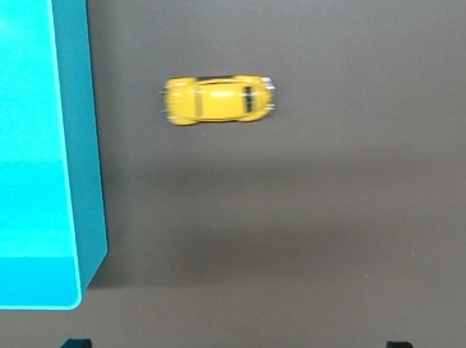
Need the car's length. Roughly is fine.
11 cm
Could a parallel gripper set to 2.9 cm close around the car? True or false?
False
Camera distance of the bin? Roughly is fine.
46 cm
